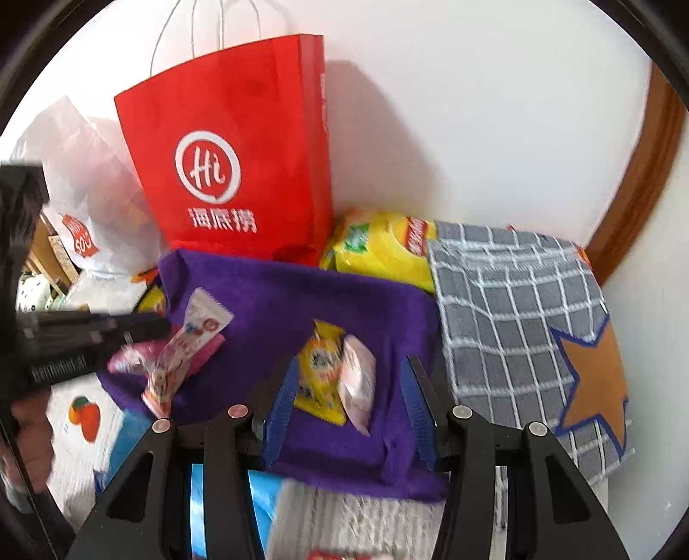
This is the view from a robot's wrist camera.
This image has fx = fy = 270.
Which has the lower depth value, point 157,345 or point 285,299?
point 157,345
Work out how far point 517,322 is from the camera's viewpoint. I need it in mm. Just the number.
255
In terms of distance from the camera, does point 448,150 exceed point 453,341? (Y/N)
Y
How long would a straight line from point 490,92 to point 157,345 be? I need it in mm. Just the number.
431
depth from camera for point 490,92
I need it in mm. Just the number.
206
